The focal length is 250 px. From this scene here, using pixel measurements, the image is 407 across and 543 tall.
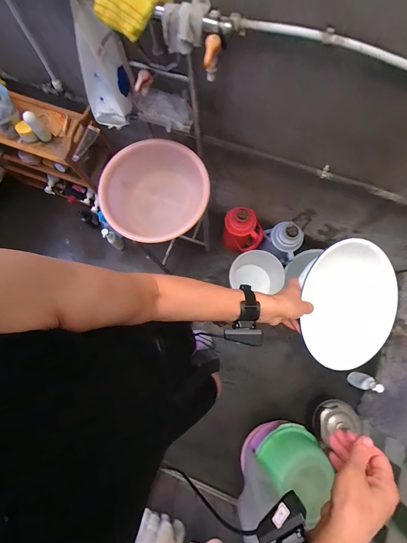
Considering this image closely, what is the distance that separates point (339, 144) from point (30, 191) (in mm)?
1563

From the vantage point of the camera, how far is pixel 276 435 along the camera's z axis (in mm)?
1163

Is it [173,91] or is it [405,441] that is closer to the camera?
[173,91]

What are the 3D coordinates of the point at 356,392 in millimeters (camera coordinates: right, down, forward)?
(816, 644, 1337)

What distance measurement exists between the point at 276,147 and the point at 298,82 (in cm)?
24.0

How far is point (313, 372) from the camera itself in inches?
54.55

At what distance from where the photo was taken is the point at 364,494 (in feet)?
1.029

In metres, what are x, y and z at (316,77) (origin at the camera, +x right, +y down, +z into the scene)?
(0.347, -0.596, 0.774)

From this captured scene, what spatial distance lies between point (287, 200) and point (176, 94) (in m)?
0.696

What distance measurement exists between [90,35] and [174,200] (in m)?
0.533

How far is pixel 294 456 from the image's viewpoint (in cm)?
106.5

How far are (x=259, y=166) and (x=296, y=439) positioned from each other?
1237mm

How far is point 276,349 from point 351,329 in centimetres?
85.7

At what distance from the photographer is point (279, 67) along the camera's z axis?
0.725 meters

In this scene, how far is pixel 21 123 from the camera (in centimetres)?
91.7

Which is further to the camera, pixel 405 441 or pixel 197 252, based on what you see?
pixel 197 252

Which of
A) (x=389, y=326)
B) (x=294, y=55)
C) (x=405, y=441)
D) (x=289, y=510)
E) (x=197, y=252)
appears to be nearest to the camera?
(x=289, y=510)

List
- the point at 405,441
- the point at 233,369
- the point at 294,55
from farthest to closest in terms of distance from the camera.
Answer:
1. the point at 233,369
2. the point at 405,441
3. the point at 294,55

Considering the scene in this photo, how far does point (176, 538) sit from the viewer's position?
79.1 centimetres

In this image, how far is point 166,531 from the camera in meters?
0.795

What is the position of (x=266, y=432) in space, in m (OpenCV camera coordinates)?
(0.308, 0.791, 1.235)

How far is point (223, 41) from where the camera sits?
0.546 metres

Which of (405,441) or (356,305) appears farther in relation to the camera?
(405,441)
